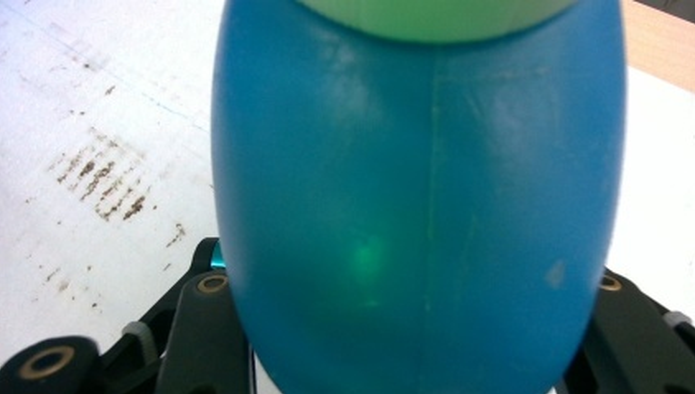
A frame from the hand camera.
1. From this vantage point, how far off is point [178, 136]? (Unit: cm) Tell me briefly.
The depth of point [178, 136] is 23.1 cm.
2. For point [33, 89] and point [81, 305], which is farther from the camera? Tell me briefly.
Out of point [33, 89] and point [81, 305], the one further from the camera is point [33, 89].
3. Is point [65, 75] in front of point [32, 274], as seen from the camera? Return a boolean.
false
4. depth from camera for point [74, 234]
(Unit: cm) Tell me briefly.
The range from the camera to point [74, 234] is 20.7 cm.
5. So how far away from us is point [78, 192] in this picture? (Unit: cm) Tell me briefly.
Looking through the camera, point [78, 192] is about 21.8 cm away.
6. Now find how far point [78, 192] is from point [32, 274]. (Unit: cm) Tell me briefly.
Measured in 3D, the distance from point [32, 274] to point [78, 192] is 5.1 cm.
